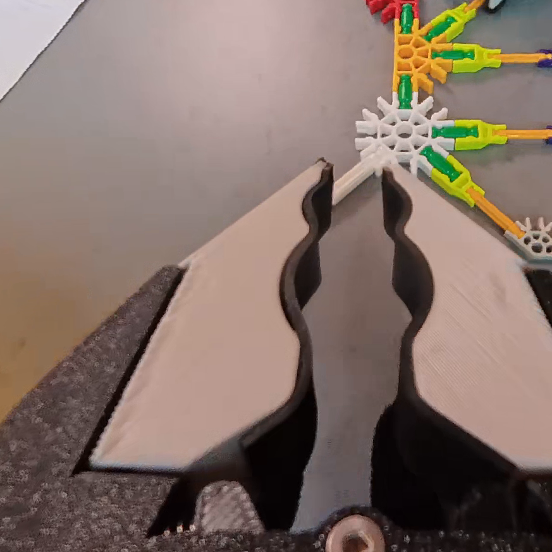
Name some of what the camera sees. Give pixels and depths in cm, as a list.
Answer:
- orange connector (418,57): 19.0 cm
- white snowflake connector (402,133): 18.8 cm
- grey table (152,77): 22.5 cm

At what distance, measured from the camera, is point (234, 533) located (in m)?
0.059

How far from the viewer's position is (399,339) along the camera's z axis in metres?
0.168

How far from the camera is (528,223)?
0.166m

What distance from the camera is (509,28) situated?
0.192 metres
